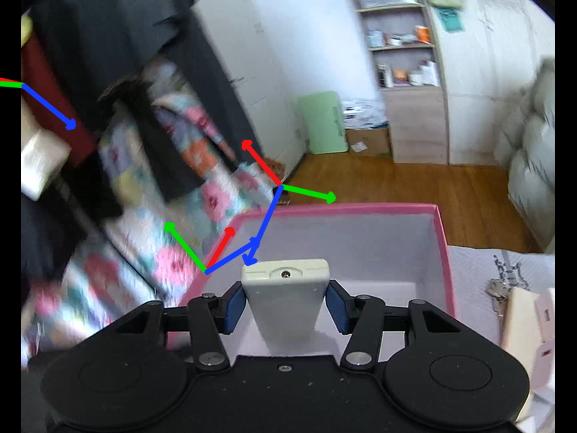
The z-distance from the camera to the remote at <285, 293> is 4.9 inches.
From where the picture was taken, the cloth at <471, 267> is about 9.2 inches away.
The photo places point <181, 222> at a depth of 32.8 inches.
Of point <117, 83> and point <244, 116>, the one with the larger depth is point <244, 116>.
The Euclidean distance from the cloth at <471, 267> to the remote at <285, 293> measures 9.7 inches.
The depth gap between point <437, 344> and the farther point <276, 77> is 70.7 inches.
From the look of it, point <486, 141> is 49.5 inches from the camera.
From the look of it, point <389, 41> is 48.6 inches from the camera.
